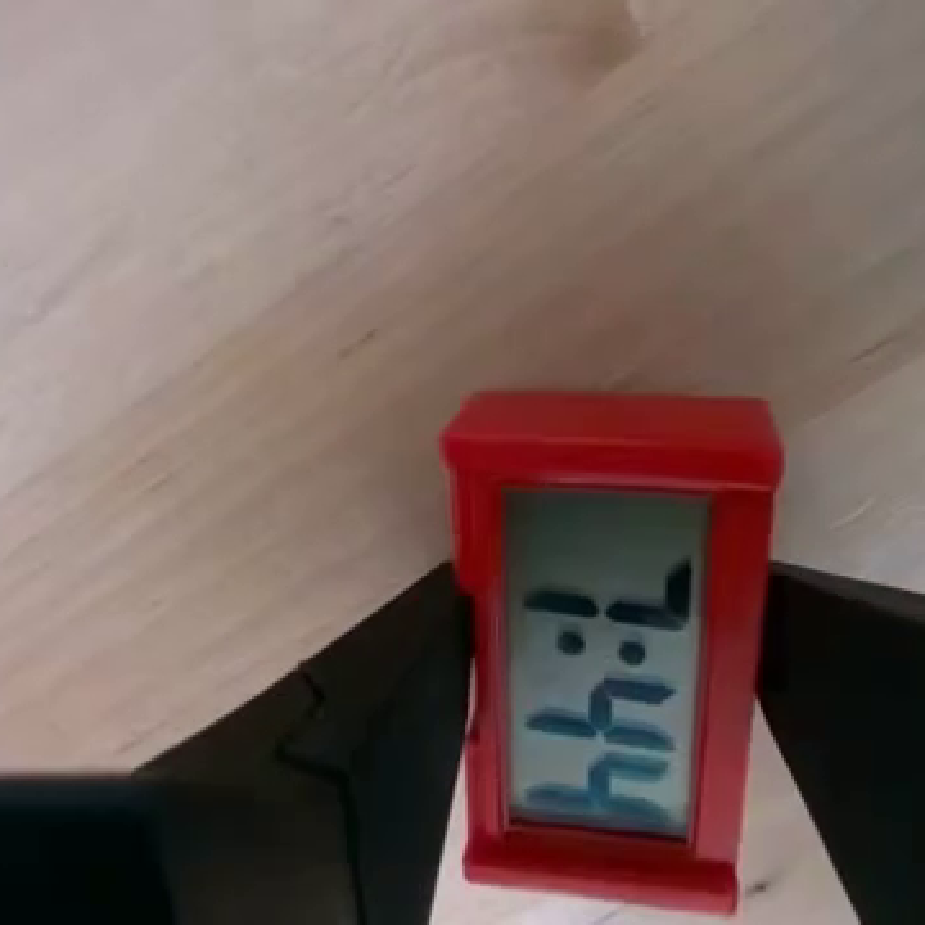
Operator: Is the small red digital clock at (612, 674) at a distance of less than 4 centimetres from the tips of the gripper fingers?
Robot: Yes.
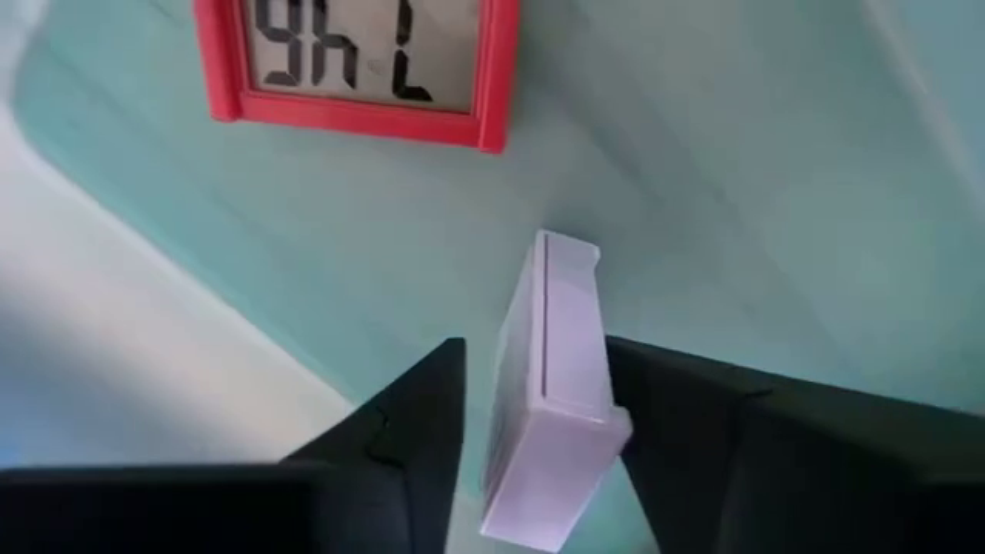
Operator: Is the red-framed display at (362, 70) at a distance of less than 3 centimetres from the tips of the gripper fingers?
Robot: No.
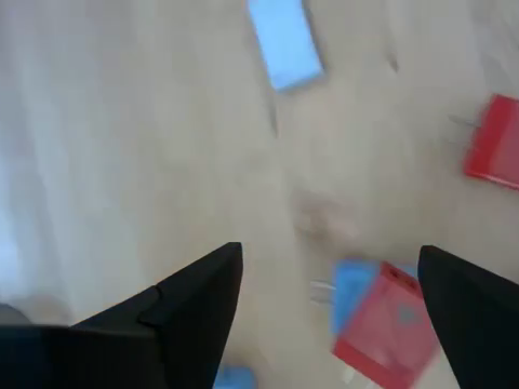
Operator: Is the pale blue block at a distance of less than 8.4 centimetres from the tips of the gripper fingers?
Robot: No.
